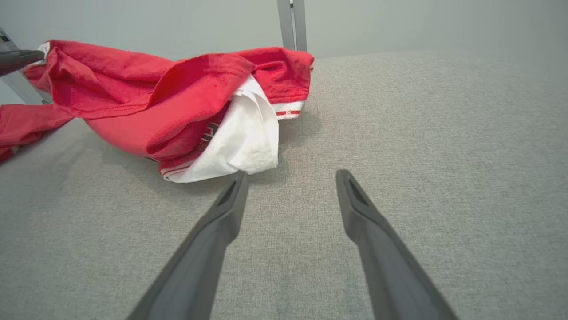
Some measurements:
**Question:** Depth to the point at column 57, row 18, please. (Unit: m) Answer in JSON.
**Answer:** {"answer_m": 0.671}

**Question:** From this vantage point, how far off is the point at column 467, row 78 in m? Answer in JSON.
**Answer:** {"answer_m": 0.312}

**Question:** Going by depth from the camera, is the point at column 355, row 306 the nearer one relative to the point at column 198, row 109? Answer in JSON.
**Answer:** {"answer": true}

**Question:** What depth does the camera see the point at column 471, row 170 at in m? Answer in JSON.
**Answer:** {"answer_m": 0.204}

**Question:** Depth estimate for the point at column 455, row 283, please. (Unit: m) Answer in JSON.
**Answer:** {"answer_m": 0.152}

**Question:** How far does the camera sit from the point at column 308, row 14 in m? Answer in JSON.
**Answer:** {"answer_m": 0.644}

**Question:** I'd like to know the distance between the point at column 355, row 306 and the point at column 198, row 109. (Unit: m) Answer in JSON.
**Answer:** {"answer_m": 0.204}

